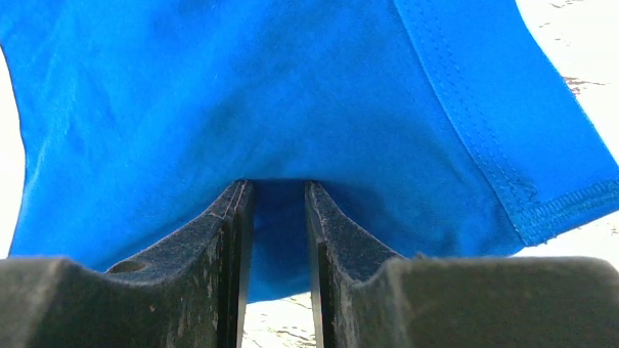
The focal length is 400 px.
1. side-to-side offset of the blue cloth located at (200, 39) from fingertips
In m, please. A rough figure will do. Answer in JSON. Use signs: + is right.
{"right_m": -0.03}
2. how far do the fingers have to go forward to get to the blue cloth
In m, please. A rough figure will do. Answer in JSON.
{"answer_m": 0.04}
